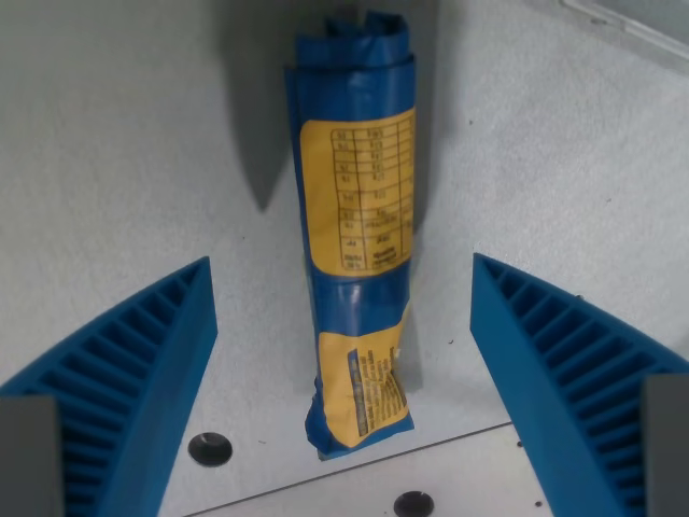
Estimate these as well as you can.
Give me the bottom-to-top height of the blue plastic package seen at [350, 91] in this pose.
Its top is 3.5 centimetres up.
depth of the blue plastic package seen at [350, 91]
The depth is 17.5 centimetres.
